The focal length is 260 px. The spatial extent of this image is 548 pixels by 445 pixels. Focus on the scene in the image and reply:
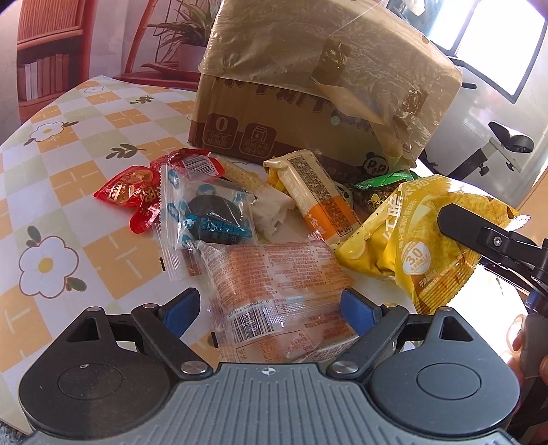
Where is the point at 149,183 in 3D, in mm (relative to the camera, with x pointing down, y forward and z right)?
(-45, 220, -113)

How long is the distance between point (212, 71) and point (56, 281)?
0.250m

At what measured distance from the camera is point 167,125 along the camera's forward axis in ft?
1.088

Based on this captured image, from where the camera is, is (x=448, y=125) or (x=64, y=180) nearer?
(x=64, y=180)

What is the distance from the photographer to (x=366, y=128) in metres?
0.284

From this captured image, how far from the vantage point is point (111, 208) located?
20.4cm

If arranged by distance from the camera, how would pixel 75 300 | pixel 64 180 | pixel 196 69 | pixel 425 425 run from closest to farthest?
pixel 425 425 → pixel 75 300 → pixel 64 180 → pixel 196 69

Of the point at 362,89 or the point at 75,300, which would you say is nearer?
the point at 75,300

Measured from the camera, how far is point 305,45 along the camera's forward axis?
0.211 metres

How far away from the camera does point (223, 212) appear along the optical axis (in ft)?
0.629

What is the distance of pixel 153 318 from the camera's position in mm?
83

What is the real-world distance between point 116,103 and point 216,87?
23.4 cm

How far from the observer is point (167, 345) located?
0.224 ft

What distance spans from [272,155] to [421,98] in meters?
0.210

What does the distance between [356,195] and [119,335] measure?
1.049ft

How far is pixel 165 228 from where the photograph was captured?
175 mm

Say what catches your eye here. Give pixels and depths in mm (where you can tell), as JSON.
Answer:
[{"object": "taped box", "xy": [319, 86], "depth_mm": 235}, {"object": "worktop", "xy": [68, 144], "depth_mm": 239}, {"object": "clear packet", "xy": [274, 294]}]

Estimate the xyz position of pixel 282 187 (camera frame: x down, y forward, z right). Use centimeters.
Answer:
(-4.9, 27.9, 1.4)
